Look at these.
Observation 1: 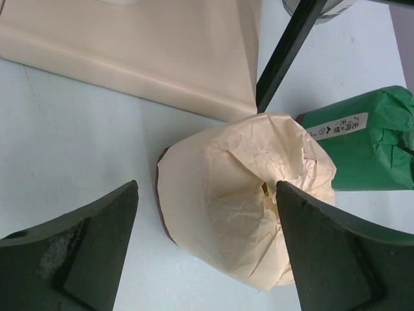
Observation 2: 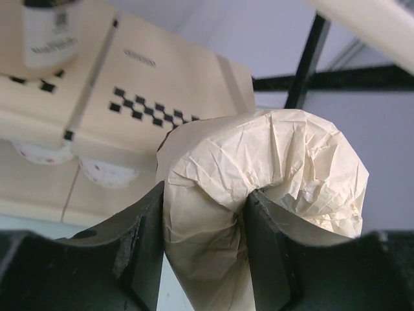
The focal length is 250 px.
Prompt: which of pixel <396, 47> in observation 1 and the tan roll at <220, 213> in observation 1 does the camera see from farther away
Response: Pixel <396, 47> in observation 1.

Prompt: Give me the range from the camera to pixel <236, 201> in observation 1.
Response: Roughly 14.7 centimetres.

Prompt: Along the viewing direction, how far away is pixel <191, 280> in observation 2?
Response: Roughly 12.4 centimetres.

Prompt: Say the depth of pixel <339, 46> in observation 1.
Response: Roughly 42.8 centimetres.

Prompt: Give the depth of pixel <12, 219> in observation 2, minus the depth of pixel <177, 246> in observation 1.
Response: 12.7 centimetres.

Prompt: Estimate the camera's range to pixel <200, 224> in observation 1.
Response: Roughly 15.8 centimetres.

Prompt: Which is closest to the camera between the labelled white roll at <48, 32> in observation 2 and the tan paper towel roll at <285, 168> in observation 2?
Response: The tan paper towel roll.

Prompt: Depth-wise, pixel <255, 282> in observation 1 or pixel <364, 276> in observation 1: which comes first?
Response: Pixel <364, 276> in observation 1.

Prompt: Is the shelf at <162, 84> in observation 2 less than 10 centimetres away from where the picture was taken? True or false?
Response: False.

